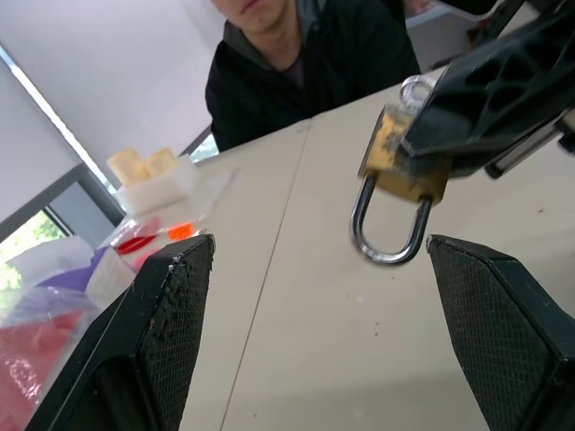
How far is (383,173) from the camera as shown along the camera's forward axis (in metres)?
0.10

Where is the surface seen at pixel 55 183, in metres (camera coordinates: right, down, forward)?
(-0.518, -0.072, 0.817)

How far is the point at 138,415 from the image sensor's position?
0.200 ft

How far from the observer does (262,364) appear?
10.53 inches

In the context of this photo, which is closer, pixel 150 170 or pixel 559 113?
pixel 559 113

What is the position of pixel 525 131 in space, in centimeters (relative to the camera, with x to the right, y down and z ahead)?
(6.4, -2.3, 10.0)

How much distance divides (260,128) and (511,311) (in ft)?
2.64

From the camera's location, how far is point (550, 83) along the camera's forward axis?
94 millimetres

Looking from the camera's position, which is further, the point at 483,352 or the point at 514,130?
the point at 514,130

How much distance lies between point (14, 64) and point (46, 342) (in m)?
0.81

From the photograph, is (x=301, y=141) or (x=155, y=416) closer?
(x=155, y=416)

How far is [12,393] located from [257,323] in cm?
20.0

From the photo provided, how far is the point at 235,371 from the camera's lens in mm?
272

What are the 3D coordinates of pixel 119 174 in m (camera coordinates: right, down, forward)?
(-0.292, -0.070, 0.641)

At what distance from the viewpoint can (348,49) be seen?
2.508 ft

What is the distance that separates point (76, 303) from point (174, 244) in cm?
30.3

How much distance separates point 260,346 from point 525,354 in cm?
24.1

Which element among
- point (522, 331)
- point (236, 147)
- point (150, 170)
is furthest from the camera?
point (236, 147)

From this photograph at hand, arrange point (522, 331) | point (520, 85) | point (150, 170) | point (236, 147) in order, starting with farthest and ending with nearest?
1. point (236, 147)
2. point (150, 170)
3. point (520, 85)
4. point (522, 331)

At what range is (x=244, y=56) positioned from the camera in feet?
2.62

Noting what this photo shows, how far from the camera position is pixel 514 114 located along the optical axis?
9.5 cm

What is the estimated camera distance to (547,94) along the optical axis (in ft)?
0.31

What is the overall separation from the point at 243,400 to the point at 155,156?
19.61 inches
